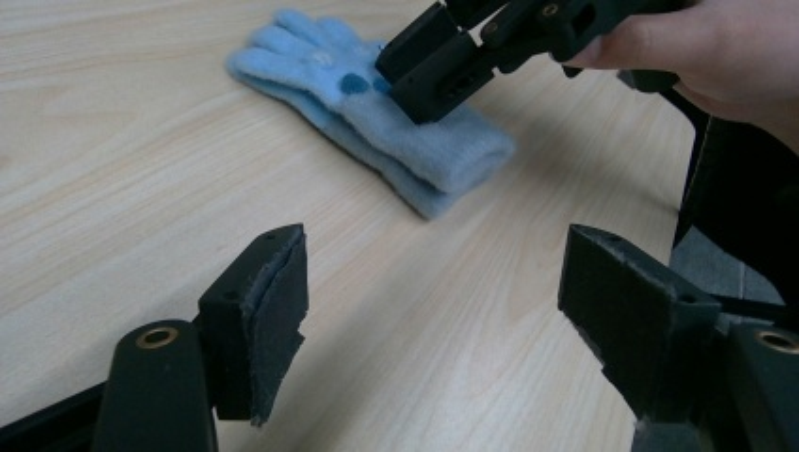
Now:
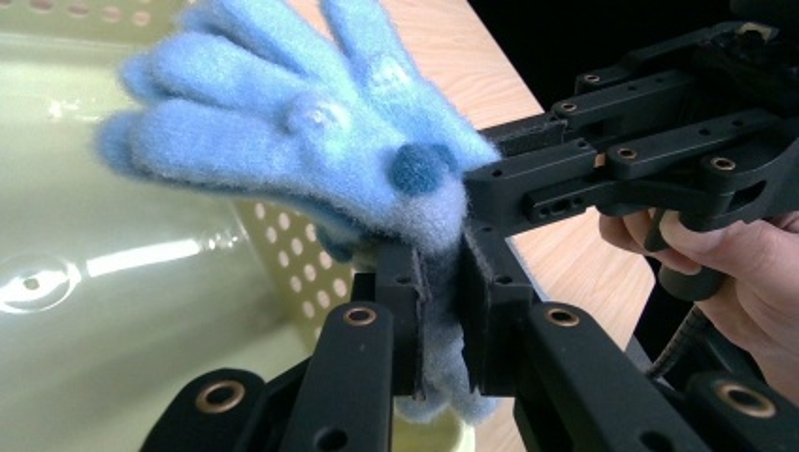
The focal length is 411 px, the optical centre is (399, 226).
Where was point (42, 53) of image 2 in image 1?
out of view
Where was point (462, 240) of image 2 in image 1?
moved
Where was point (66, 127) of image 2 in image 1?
out of view
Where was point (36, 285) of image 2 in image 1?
out of view
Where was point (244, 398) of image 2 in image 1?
on the gripper
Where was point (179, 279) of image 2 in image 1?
out of view
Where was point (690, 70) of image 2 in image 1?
moved
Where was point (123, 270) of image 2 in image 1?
out of view
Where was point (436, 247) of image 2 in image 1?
moved
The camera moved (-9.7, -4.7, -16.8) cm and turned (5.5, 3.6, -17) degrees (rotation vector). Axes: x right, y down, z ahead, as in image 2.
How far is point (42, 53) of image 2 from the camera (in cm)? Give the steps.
Same point in image 1: out of view, so can't triangulate
Depth by eye ~ 21.5 cm
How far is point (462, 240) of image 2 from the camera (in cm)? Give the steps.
Same point in image 1: it moved, so can't triangulate
Depth by eye ~ 9.5 cm
